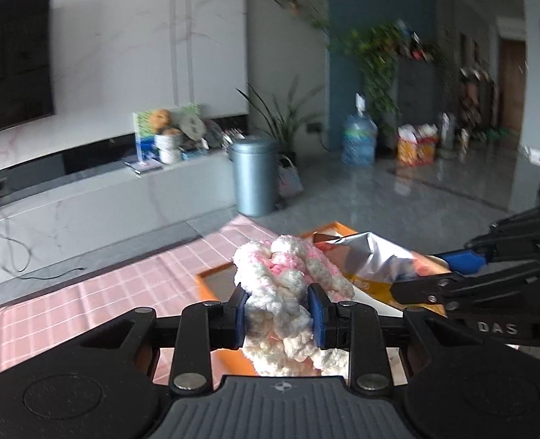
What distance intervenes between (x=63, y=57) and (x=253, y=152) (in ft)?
3.74

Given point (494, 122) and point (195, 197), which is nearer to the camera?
point (195, 197)

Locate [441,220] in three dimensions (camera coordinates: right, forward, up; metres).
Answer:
(0.949, 1.541, -0.010)

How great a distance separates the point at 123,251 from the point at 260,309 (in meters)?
1.46

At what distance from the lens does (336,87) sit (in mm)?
2283

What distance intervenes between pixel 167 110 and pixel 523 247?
1.69 m

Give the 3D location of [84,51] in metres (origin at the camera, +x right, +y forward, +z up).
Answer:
(-0.957, 1.207, 0.850)

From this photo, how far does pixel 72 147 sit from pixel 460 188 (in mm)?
2495

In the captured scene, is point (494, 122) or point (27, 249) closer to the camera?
point (27, 249)

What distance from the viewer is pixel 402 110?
2438 millimetres

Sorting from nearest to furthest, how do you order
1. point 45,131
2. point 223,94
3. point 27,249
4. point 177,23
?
point 27,249 < point 45,131 < point 177,23 < point 223,94

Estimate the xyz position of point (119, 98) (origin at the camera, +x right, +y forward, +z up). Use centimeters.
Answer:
(-80.5, 142.1, 63.4)

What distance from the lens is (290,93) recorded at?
81.68 inches

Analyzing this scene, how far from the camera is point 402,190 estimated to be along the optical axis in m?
1.94

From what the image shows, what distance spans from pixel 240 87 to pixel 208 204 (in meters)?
0.78

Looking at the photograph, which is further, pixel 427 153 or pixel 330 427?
pixel 427 153

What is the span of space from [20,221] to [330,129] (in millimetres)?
2216

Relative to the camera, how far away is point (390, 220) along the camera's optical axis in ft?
5.14

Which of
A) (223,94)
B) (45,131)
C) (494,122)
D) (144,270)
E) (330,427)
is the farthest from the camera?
(494,122)

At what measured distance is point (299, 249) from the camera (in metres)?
0.15

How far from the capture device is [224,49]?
1.68 metres

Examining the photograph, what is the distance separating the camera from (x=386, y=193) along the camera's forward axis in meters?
1.89

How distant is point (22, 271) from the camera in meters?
1.13
